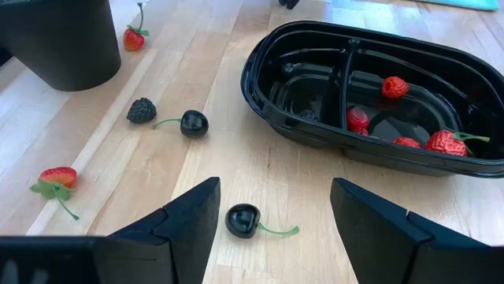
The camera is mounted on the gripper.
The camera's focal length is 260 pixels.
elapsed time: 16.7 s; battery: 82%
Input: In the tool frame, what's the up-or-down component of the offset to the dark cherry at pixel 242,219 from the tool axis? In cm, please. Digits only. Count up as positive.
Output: -5.6
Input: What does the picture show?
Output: An open black gripper is over a light wooden table with dark cherries, a blackberry, strawberries and a divided black container holding red berries.
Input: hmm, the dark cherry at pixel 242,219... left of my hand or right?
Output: left
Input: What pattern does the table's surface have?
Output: It has a wood-grain pattern with visible plank lines.
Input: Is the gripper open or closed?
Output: The gripper is open.
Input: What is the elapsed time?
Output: The elapsed time is 16.7 s.
